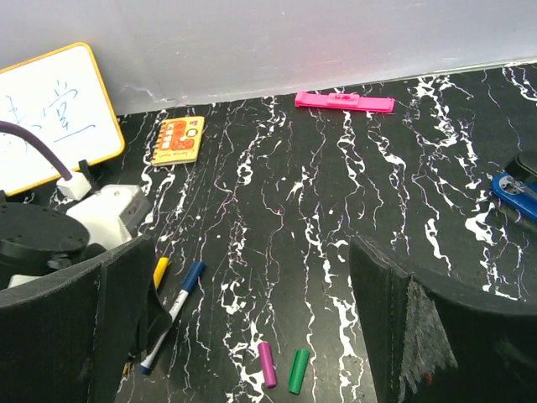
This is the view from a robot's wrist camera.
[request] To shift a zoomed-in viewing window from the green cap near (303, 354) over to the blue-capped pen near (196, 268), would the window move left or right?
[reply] left
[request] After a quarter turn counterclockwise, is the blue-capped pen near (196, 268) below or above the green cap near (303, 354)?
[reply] below
